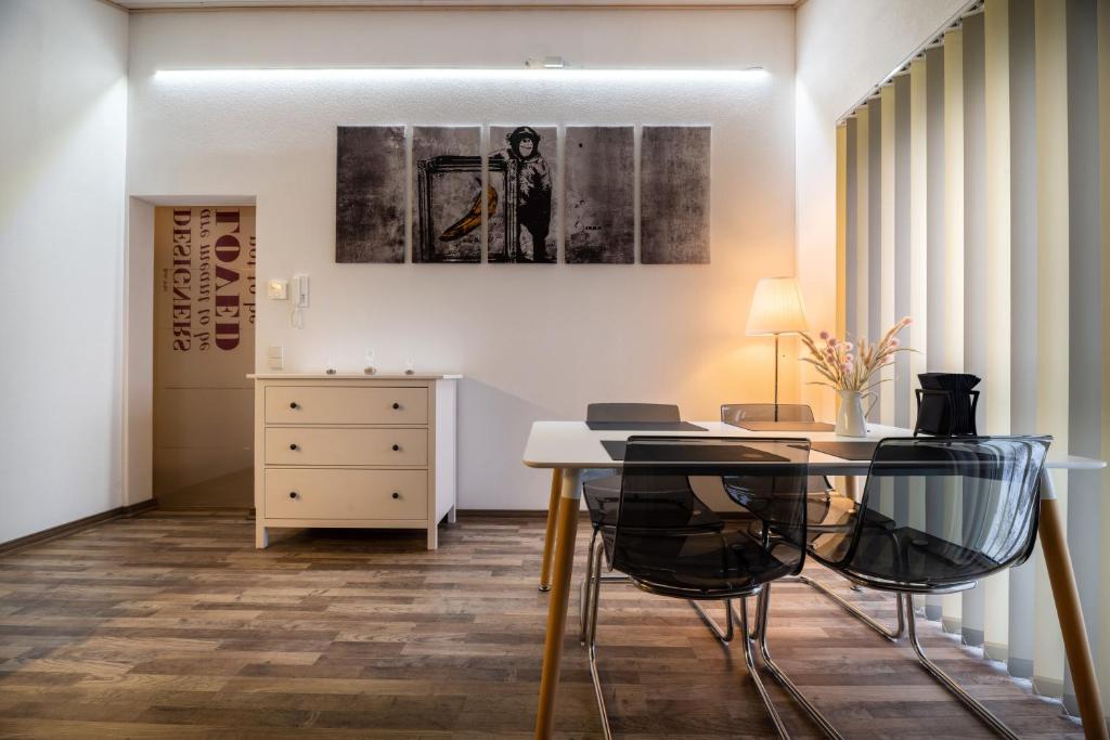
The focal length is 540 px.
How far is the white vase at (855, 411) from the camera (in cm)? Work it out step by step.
Endpoints: (853, 390), (853, 437)
Physical size ≈ 16.9 cm
Size in the image = 437 - 390 = 47 px
Distance = focal length · physical size / size in the image = 540 · 16.9 / 47 = 194.2 cm
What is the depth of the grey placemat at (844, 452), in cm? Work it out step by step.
Endpoints: (812, 449), (875, 450)
Physical size ≈ 19.4 cm
Size in the image = √((875 - 812)² + (450 - 449)²) = 63 px
Distance = focal length · physical size / size in the image = 540 · 19.4 / 63 = 166.3 cm
